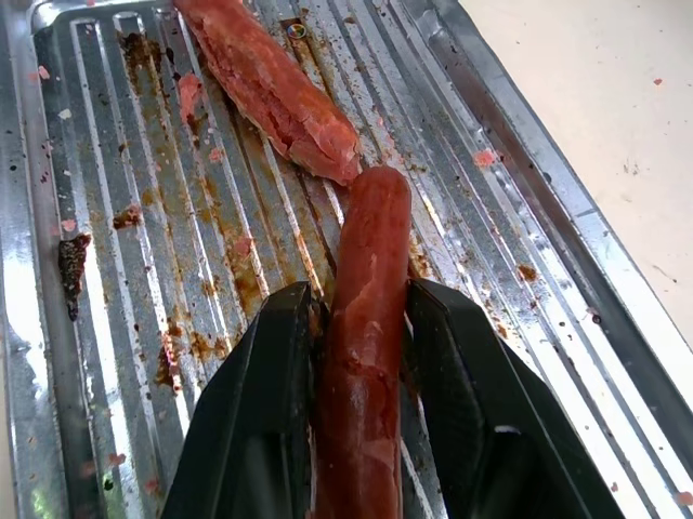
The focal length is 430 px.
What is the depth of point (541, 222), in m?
0.13
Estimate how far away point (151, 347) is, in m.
0.11
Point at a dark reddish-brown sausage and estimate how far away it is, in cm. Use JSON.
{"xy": [366, 282], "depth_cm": 9.9}
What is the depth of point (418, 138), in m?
0.14
